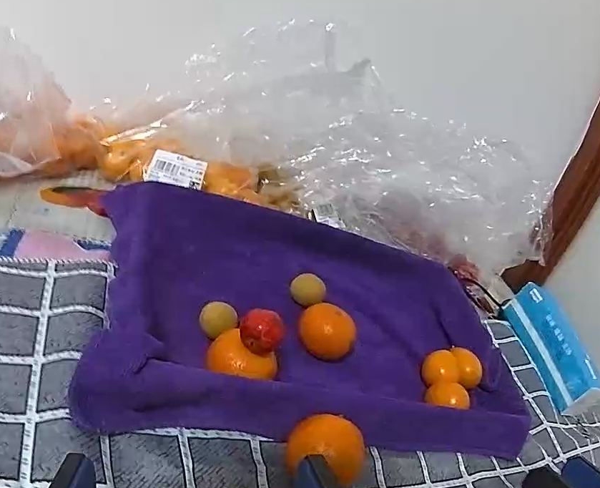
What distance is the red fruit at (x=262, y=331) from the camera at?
Estimated at 23 cm.
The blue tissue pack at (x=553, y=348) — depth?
About 45 cm.
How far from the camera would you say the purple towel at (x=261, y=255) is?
About 38 cm from the camera.
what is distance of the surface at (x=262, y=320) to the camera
It's 23 cm away.
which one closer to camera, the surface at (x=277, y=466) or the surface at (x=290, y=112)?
Looks like the surface at (x=277, y=466).
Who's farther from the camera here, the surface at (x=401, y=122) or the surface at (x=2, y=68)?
The surface at (x=401, y=122) is further away.
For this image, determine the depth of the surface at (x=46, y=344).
Its depth is about 21 cm.
